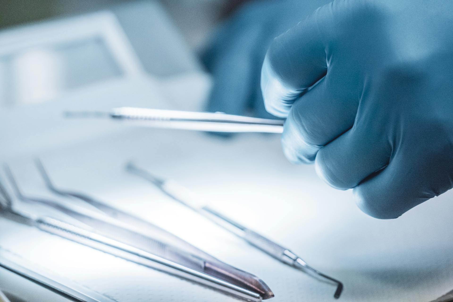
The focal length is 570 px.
The spot at (100, 223) sits 289 millimeters from the camera.
The camera sees the stainless steel tool near (231, 224) at a depth of 288 millimeters.
Going straight from the stainless steel tool near (231, 224) to the spot at (112, 88) covers 143 millimeters.
The camera depth at the spot at (319, 187) is 311 millimeters.
